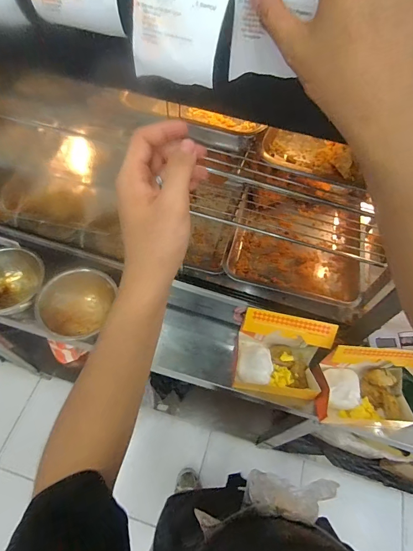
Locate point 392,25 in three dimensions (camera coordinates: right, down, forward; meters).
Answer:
(0.114, -0.153, 0.209)

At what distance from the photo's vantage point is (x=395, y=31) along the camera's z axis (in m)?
0.209

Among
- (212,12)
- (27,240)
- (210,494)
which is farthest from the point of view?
(27,240)

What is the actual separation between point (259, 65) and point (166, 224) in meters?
0.167

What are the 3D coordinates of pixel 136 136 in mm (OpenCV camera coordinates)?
(-59, -118, 288)

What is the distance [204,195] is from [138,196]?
38.3 centimetres

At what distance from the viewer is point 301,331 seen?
653 mm

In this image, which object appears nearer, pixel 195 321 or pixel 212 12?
pixel 212 12

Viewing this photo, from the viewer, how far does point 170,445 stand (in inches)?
52.17

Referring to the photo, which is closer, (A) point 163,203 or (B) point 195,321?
(A) point 163,203

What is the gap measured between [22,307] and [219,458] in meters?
0.967

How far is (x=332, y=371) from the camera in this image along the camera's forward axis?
0.707 m

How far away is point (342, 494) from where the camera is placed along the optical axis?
1.285m

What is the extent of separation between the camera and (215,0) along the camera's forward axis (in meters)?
0.261

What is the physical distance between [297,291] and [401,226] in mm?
441

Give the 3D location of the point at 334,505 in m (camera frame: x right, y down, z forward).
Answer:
(0.487, 0.873, 1.296)

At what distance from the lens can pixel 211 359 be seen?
2.608ft

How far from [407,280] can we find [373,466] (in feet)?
4.052

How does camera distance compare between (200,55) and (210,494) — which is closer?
(200,55)

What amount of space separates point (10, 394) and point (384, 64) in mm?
1912

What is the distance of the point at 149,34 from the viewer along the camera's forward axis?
0.943ft

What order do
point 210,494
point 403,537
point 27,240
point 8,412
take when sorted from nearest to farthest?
point 210,494 → point 27,240 → point 403,537 → point 8,412

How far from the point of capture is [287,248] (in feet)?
2.537
